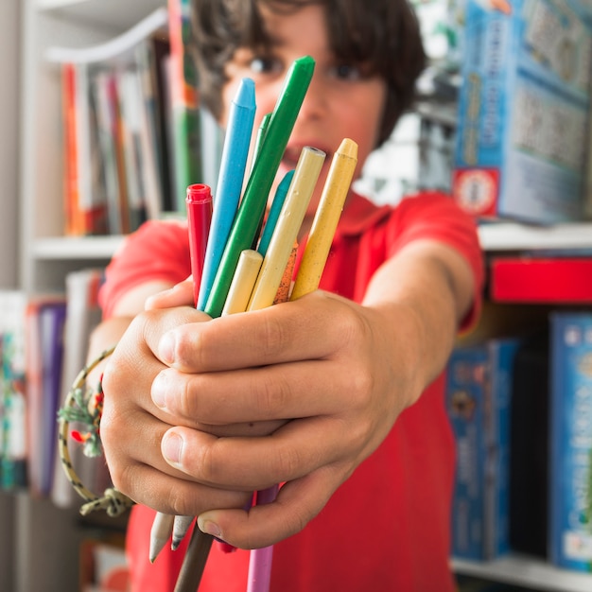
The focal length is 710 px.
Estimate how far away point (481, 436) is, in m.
0.67
